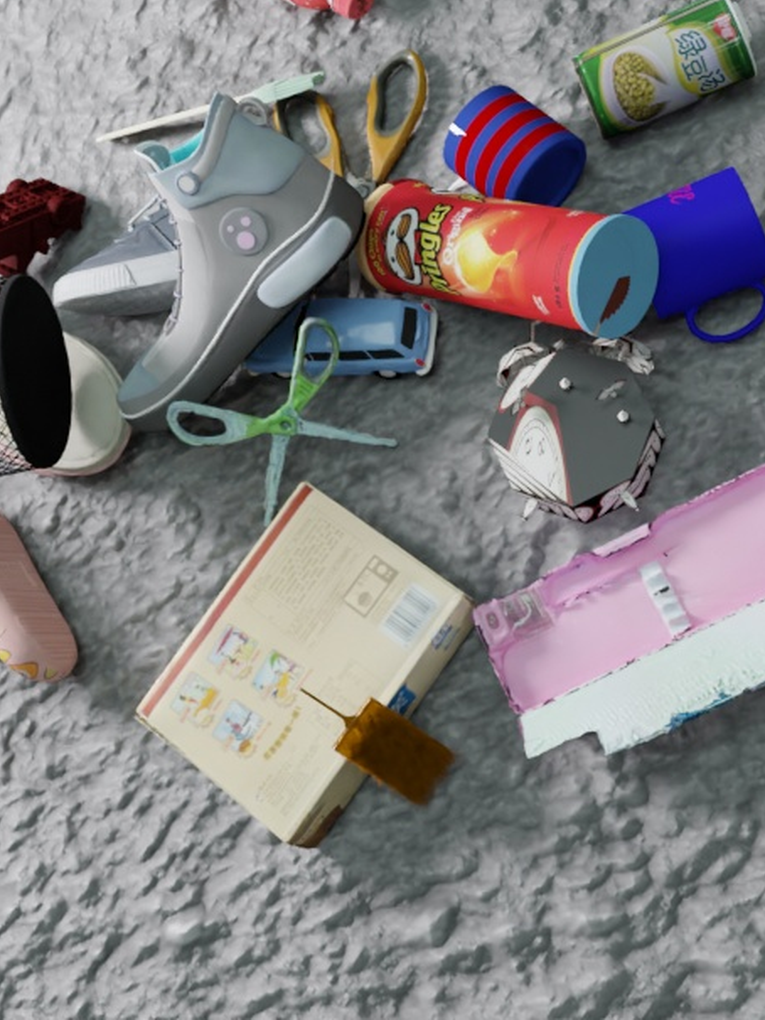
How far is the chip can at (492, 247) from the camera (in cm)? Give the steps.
Edge pixels: (362, 234), (656, 283)
True span across the line of sight ≈ 20.8 cm
Span in pixels = √((656 - 362)² + (283 - 234)²) = 298 px
Focal length ≈ 1550 px
Distance from the camera = focal length · true span / span in pixels = 1550 · 20.8 / 298 = 108.2 cm
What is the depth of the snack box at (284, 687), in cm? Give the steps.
Edge pixels: (420, 560), (240, 806)
True span across the line of sight ≈ 21.4 cm
Span in pixels = √((420 - 240)² + (806 - 560)²) = 305 px
Distance from the camera = focal length · true span / span in pixels = 1550 · 21.4 / 305 = 108.8 cm
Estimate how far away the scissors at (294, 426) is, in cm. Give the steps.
Edge pixels: (179, 440), (340, 338)
True span across the line of sight ≈ 13.9 cm
Span in pixels = √((340 - 179)² + (440 - 338)²) = 191 px
Distance from the camera = focal length · true span / span in pixels = 1550 · 13.9 / 191 = 112.8 cm
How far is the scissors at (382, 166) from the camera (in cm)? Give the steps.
Edge pixels: (274, 106), (362, 293)
True span across the line of sight ≈ 16.4 cm
Span in pixels = √((362 - 274)² + (293 - 106)²) = 207 px
Distance from the camera = focal length · true span / span in pixels = 1550 · 16.4 / 207 = 122.8 cm
